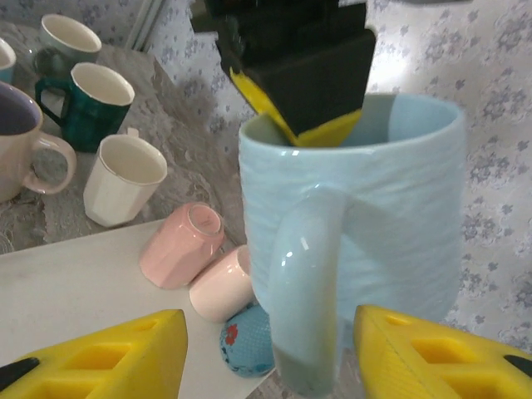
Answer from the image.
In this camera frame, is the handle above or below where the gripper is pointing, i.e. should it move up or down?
Up.

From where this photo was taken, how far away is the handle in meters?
About 0.083 m.

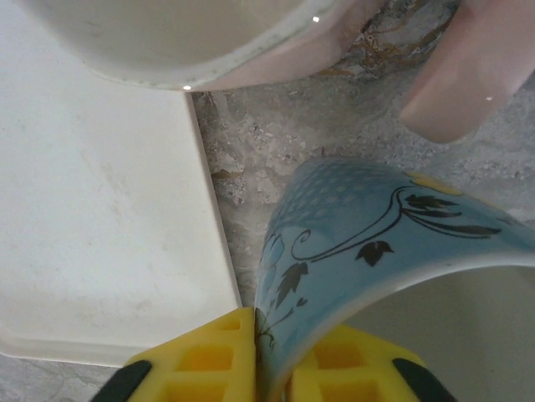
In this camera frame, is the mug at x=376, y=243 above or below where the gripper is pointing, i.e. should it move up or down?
Up.

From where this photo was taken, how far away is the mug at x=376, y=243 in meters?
About 0.064 m.

